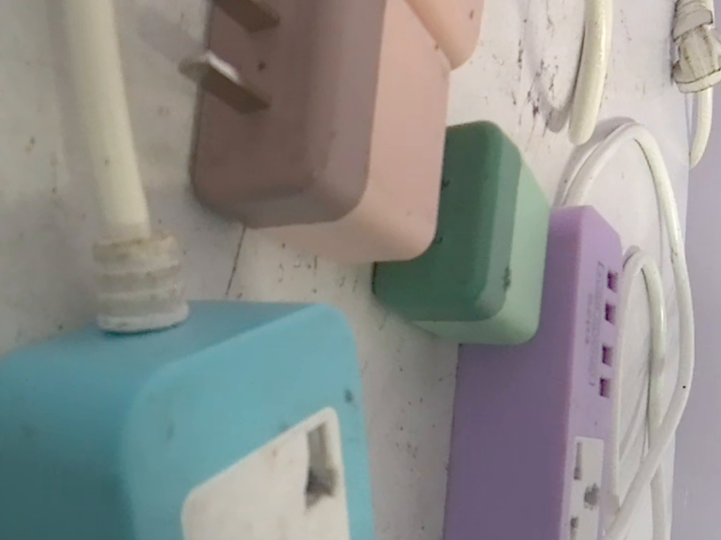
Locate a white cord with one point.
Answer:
[94,27]

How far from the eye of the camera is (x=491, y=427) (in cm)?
20.8

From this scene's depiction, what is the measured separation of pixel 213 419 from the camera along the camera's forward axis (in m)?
0.08

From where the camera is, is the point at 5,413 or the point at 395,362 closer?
the point at 5,413

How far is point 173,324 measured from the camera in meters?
0.09

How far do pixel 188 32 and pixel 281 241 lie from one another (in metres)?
0.04

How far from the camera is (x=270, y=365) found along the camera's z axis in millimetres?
87

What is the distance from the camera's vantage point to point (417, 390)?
19.4cm

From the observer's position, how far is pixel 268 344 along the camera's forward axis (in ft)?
0.29

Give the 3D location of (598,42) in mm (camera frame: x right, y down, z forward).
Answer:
(70, -65, 253)

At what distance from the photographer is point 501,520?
0.659ft

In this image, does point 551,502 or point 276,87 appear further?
point 551,502

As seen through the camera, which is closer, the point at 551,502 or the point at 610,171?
the point at 551,502

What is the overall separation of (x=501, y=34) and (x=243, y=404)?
19.4 centimetres

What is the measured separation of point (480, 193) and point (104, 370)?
0.11 m

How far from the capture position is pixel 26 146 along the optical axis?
0.09 m

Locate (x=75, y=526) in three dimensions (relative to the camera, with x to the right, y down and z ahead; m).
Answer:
(-0.032, 0.027, 0.070)

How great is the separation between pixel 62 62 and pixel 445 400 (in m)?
0.15

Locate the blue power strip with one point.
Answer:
(119, 498)
